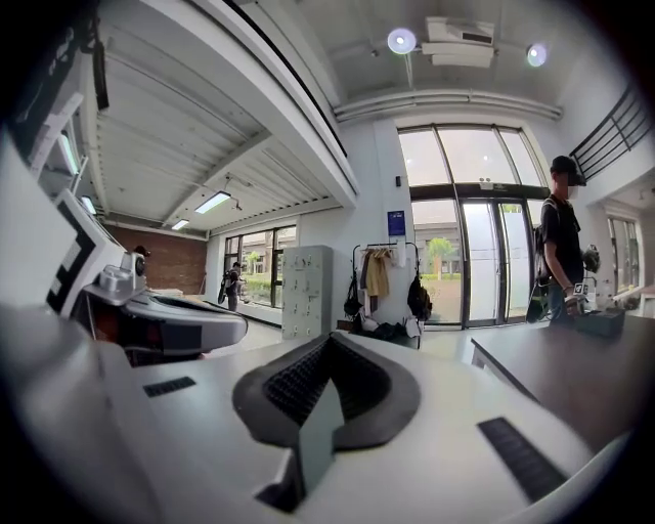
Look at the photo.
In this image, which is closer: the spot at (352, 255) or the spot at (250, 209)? The spot at (352, 255).
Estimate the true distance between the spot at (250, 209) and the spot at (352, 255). 2.71 metres.
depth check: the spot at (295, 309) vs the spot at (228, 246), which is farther The spot at (228, 246).
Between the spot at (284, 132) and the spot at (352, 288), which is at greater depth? The spot at (352, 288).
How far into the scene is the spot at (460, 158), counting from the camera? 2.23 metres.
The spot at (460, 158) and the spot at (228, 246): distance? 7.07 metres.
